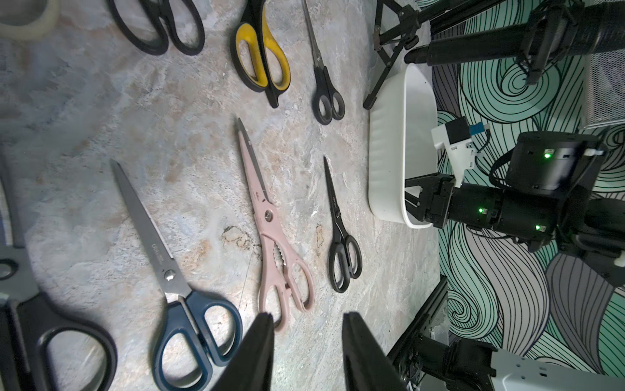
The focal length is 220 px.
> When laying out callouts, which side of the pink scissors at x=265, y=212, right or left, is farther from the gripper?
Left
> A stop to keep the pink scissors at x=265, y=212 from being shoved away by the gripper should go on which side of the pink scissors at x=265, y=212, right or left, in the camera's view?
Left
